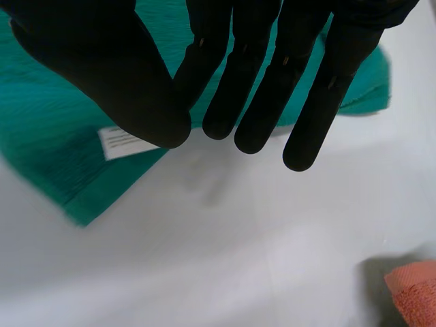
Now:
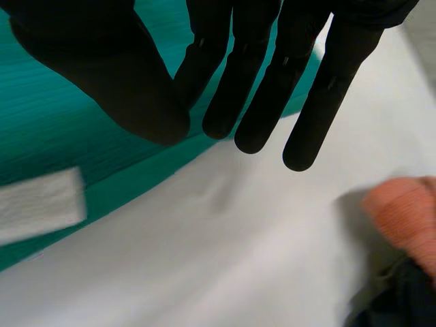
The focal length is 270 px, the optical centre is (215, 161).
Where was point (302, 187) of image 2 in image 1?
[330, 247]
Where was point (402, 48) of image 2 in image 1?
out of view
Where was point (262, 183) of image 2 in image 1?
[296, 239]
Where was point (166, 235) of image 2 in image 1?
[210, 273]
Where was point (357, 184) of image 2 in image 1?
[383, 253]
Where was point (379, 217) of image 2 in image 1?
[399, 296]
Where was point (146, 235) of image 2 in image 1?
[195, 270]
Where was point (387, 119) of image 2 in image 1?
[426, 191]
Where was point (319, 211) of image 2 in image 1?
[342, 273]
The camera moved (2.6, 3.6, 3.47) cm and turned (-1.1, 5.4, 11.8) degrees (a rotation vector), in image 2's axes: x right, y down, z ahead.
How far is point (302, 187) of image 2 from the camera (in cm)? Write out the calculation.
Same point in image 1: (330, 247)
Lens distortion: small
With the camera's turn undone = (330, 247) rotated by (1.1, -5.4, -11.8) degrees = (314, 217)
Disparity in y = 217 - 187 = 30 px
Pixels from centre = 217 - 161 = 56 px
Depth = (focal length · move down - pixels from centre · move ahead) / disparity = (270 · 3.6 - 56 · 3.47) / 30 = (972 - 194.32) / 30 = 777.68 / 30 = 25.9 cm
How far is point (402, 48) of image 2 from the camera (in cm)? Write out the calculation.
Same point in image 1: out of view, so can't triangulate
Depth ≈ 49.4 cm
